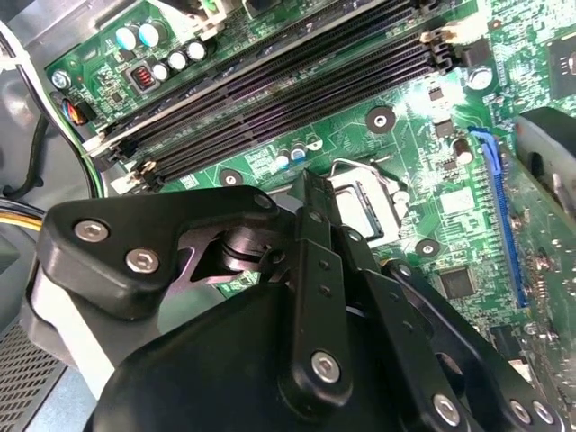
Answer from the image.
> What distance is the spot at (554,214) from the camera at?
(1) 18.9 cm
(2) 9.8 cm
2
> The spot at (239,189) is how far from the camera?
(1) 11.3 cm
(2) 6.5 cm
1
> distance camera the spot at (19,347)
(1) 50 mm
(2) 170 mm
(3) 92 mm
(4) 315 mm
2
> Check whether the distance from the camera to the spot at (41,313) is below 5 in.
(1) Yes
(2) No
1
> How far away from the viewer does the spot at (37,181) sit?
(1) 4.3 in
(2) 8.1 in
2
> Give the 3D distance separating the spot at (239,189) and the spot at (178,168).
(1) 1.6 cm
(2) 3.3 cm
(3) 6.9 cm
3
